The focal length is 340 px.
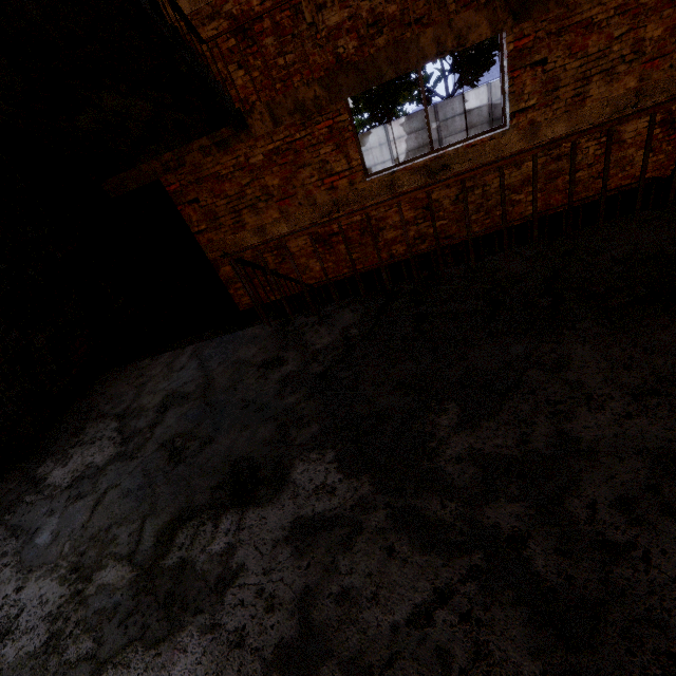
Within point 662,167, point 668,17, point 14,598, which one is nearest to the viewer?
point 14,598

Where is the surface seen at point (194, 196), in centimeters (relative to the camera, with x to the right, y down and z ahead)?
(-281, -277, 663)

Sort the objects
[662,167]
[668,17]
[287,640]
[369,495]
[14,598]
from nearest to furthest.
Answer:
[287,640] → [369,495] → [14,598] → [668,17] → [662,167]

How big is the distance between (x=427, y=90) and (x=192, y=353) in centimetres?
2630

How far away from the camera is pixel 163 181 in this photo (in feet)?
21.2

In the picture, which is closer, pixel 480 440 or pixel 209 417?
pixel 480 440

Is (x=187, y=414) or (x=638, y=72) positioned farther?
(x=638, y=72)

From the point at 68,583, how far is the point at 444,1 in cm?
768

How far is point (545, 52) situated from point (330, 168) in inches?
149

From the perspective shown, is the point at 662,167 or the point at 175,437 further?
the point at 662,167

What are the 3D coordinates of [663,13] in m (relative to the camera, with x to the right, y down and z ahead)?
(4.84, -4.82, 5.02)

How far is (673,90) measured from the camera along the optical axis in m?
5.57

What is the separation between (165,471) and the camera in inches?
93.0

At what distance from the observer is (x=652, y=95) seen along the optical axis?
18.4ft

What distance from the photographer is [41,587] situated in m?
1.97

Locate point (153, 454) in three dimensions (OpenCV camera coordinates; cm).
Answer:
(-139, 88, 254)

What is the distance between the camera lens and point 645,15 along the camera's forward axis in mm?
5031

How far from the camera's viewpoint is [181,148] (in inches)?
179

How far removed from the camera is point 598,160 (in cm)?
619

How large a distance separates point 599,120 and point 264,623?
8192 mm

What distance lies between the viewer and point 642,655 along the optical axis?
41.1 inches

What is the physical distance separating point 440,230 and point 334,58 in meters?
3.51

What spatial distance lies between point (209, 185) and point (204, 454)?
5791mm
